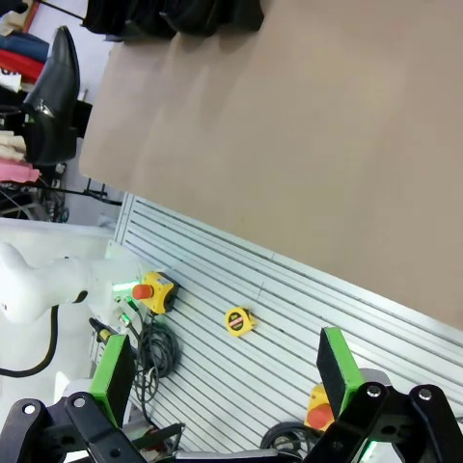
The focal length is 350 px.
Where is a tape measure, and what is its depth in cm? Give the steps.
Position in the image: (237, 321)
Opposite edges: (233, 308), (245, 333)
Apparent span = sqrt((245 - 233)^2 + (333 - 308)^2) = 28 px
True span ≈ 5.8 cm
Depth = focal length * true span / apparent span = 350 * 5.8 / 28 = 72.5 cm
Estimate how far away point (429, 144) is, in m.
0.39
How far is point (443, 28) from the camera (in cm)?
36.4
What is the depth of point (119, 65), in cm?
84.1
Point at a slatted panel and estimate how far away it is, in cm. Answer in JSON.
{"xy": [296, 290], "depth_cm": 65.6}
